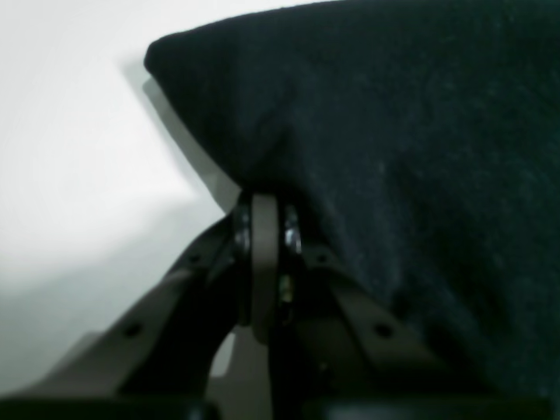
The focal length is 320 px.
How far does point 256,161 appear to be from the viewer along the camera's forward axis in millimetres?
112

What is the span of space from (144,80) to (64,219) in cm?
5.9

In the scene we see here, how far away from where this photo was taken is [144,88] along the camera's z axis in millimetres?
118

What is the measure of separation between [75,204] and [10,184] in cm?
2.3

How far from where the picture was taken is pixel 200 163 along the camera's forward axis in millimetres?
119

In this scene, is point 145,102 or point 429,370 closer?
point 429,370

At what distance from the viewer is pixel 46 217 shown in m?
0.108

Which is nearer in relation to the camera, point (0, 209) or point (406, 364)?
point (406, 364)

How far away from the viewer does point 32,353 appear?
103 mm

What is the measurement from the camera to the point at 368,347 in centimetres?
5.8

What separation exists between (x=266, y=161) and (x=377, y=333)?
2.67 inches

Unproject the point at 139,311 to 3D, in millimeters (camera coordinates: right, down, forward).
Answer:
(-30, 22, 65)

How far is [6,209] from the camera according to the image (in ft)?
0.345

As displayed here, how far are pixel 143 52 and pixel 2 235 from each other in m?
0.084

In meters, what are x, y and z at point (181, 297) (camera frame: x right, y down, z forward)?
(-0.023, 0.020, 0.071)

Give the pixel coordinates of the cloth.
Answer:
[435,146]

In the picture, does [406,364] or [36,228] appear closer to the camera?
[406,364]

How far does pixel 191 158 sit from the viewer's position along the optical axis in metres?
0.119
